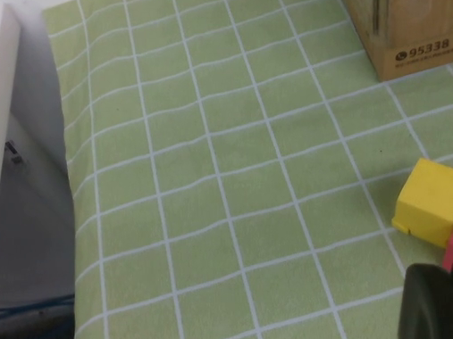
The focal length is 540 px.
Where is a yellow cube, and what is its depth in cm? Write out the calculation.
Pixel: (436, 191)
Endpoints: (419, 237), (446, 166)
Size in the image = sqrt((446 - 419)^2 + (237 - 166)^2) = 76 px
True size ≈ 4.8 cm
Distance from the camera = focal length * true size / size in the image = 540 * 4.8 / 76 = 34.1 cm
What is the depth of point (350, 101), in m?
0.43
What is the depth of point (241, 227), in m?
0.38
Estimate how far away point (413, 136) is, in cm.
39.8
